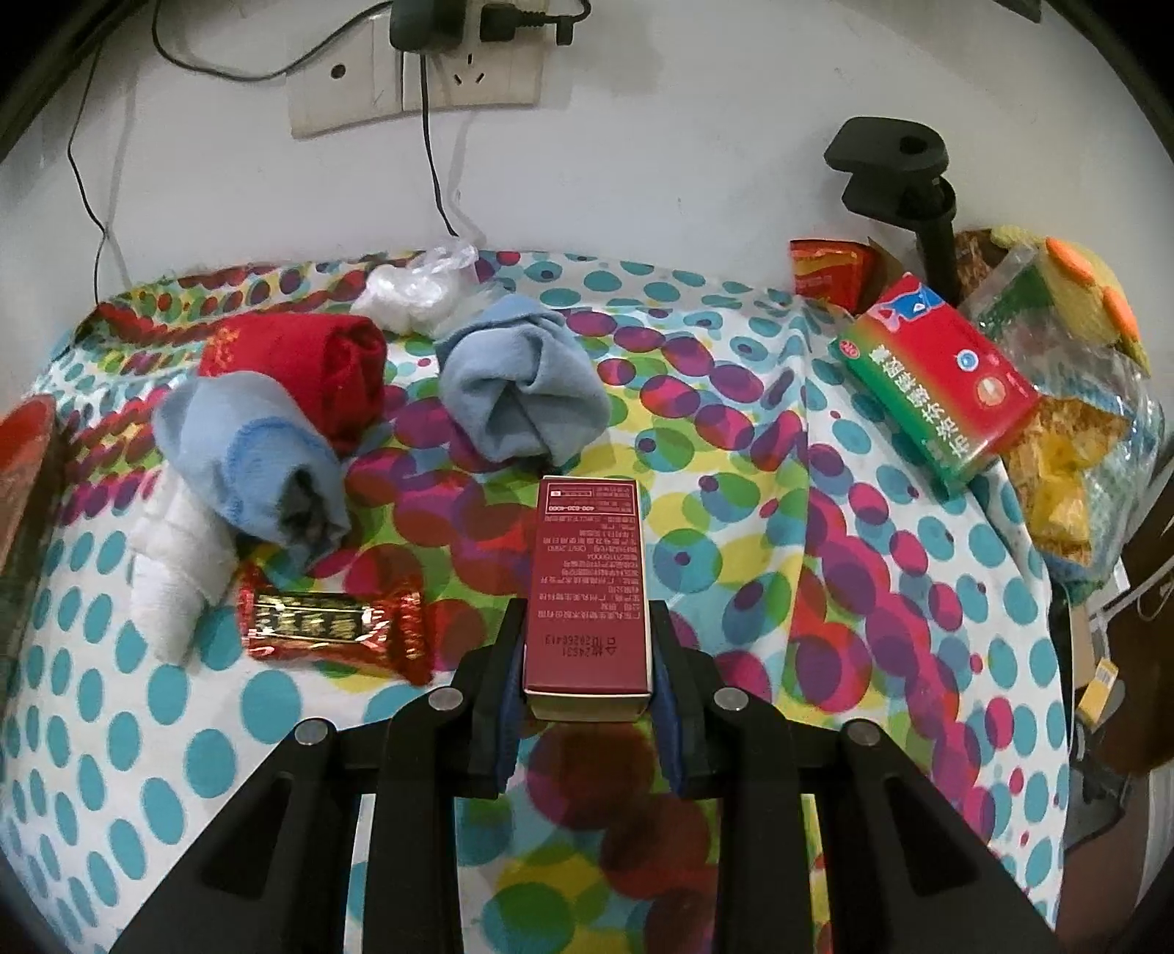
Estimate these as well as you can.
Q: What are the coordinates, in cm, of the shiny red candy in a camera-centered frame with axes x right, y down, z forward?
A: [-7.1, 3.5, 10.9]
